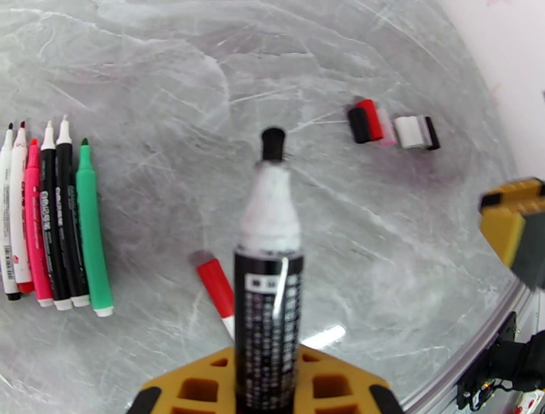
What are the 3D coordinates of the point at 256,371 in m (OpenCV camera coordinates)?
(-0.002, 0.034, 0.056)

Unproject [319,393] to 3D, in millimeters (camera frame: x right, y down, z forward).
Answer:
(16, 53, 71)

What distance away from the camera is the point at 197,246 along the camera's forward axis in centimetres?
19.3

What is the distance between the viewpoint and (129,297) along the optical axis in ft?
0.571

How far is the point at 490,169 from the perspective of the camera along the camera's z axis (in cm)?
33.2

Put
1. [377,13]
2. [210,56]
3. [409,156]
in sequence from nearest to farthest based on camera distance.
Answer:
[210,56]
[409,156]
[377,13]

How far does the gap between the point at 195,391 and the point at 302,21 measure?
1.043 ft

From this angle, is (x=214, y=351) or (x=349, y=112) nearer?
(x=214, y=351)

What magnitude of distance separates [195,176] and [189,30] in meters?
0.140

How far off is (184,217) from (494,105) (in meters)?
0.580

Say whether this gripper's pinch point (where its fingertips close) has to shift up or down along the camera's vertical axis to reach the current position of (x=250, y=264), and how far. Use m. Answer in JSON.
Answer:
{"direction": "up", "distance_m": 0.039}

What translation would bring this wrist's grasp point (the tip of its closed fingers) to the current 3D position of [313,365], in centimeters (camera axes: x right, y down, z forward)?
(1.1, -0.6, -1.7)

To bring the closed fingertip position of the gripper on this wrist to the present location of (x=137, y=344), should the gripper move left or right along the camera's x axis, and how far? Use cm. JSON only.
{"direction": "left", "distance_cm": 9.4}

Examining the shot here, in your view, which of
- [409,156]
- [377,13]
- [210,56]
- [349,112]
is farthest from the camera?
[377,13]

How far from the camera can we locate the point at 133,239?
180 mm

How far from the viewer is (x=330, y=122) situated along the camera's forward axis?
0.783 feet

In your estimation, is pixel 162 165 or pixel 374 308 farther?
pixel 374 308

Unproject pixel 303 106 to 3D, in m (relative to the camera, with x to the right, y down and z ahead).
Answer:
(0.031, -0.093, 0.232)

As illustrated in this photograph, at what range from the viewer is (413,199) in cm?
26.1

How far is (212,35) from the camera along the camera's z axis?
215 mm

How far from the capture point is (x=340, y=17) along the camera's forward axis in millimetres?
267

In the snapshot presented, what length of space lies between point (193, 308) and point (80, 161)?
0.130 metres

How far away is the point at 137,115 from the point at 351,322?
0.239 meters

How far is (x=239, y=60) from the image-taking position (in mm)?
220

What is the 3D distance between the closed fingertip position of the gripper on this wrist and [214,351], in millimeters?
116

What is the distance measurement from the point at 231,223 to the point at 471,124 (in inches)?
15.09
